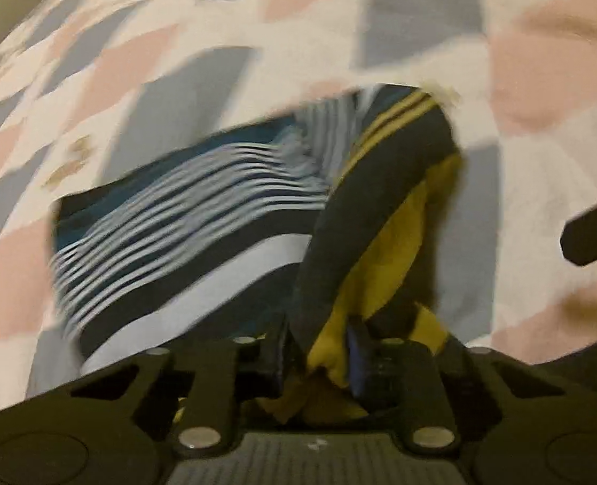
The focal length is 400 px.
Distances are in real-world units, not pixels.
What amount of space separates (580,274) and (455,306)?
7.9 cm

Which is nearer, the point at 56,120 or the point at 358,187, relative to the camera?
the point at 358,187

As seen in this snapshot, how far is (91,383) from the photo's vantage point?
0.08 m

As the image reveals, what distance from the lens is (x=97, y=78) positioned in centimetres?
39.4

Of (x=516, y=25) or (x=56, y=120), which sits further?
(x=56, y=120)

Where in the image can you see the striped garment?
(197, 233)

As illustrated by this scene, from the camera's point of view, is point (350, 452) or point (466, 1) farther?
point (466, 1)

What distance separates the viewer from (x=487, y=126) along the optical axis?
23.5 cm

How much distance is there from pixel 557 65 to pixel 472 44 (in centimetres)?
7.4

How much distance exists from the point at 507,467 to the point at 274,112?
0.28m

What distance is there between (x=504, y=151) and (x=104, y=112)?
14.50 inches

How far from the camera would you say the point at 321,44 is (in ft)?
1.03

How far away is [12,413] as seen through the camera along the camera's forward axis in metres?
0.06

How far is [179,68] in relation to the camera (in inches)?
13.90

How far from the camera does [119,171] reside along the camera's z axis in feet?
1.02

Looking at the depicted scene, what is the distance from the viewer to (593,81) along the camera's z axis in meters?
0.23

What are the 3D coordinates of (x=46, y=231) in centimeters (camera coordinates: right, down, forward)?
(-23.2, -0.8, 31.1)

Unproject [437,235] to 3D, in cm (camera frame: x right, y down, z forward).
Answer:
(7.8, -0.4, 21.3)
